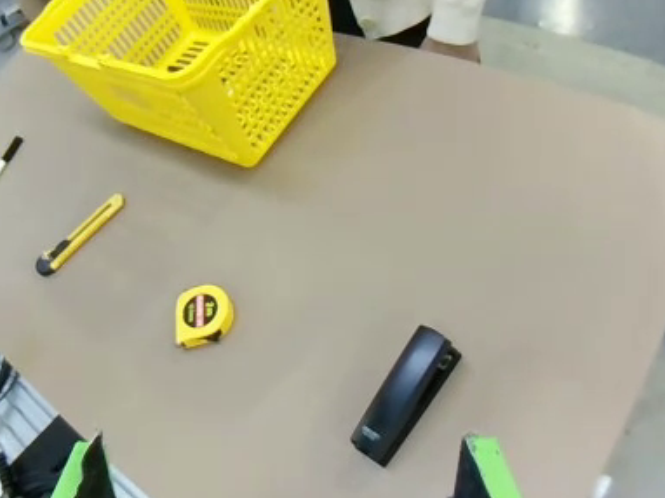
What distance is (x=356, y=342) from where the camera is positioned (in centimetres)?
58.0

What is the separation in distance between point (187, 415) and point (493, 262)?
0.327 metres

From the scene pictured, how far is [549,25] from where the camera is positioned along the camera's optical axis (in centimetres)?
201.9

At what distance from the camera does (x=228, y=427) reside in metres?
0.568

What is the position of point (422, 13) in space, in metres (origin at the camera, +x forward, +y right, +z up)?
(0.899, 0.139, 0.352)

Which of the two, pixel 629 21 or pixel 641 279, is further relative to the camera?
pixel 629 21

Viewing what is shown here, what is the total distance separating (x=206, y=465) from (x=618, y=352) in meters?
0.382

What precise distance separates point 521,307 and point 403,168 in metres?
0.206

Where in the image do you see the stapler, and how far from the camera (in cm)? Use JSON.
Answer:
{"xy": [403, 392], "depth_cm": 49.4}

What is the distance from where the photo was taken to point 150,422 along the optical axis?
0.594 meters

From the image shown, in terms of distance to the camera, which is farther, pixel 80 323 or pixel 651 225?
pixel 80 323

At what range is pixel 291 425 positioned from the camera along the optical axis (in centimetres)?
55.3

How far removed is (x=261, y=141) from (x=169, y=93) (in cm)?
13.4

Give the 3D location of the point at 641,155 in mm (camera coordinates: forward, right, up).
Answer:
(592, 318, 95)

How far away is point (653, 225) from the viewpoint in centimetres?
55.1

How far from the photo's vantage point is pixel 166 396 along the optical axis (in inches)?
23.82

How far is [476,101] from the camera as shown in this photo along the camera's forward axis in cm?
68.8

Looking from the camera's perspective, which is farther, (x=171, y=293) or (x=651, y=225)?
(x=171, y=293)
